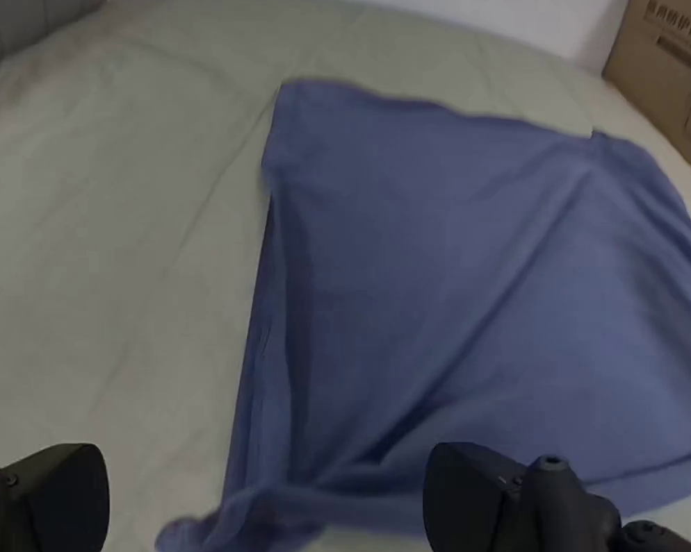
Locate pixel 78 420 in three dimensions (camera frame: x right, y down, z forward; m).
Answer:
(-0.135, 0.078, 0.163)

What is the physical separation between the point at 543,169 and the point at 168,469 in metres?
0.450

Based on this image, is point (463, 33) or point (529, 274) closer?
point (529, 274)

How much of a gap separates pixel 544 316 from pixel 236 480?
0.234m

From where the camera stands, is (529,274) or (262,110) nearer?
(529,274)

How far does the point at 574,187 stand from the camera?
0.396m

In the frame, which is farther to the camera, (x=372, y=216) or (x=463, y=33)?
(x=463, y=33)

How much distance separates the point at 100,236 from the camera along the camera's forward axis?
24.2cm

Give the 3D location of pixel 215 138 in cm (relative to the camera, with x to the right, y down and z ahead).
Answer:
(-11.9, -13.0, 34.0)

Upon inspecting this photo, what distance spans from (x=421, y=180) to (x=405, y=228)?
0.232 feet

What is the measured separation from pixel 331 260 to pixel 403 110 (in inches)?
9.92

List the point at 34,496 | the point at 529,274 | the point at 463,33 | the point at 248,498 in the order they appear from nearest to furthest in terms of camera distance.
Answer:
the point at 34,496 → the point at 248,498 → the point at 529,274 → the point at 463,33

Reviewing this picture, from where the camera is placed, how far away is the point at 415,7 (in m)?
0.914

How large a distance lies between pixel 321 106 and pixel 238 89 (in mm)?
104

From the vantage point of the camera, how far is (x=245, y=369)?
0.202m

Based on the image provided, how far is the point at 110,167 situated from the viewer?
0.292 metres

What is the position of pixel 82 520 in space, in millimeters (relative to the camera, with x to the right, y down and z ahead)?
(-58, 59, 66)

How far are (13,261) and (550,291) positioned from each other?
406 mm

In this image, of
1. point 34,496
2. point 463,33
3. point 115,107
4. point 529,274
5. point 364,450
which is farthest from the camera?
point 463,33

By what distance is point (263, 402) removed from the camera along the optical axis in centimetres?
18.8

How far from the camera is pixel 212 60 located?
0.465 metres

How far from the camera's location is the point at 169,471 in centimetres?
16.1

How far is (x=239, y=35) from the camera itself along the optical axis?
0.552 meters
